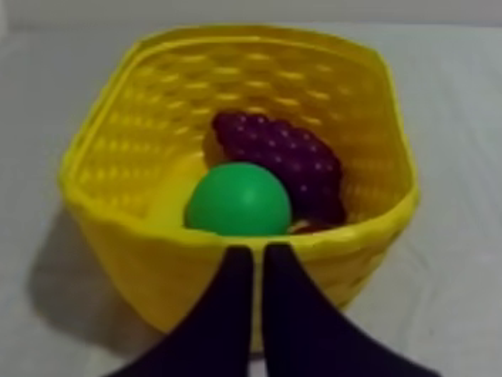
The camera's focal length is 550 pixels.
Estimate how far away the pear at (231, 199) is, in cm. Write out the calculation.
Physical span ≈ 6.6 cm
Edges: (189, 199), (289, 199)
Span in the image = 289 - 189 = 100 px
Depth = focal length · physical span / span in the image = 550 · 6.6 / 100 = 36.3 cm
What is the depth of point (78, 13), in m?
0.752
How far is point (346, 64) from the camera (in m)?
0.421
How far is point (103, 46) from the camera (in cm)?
69.7
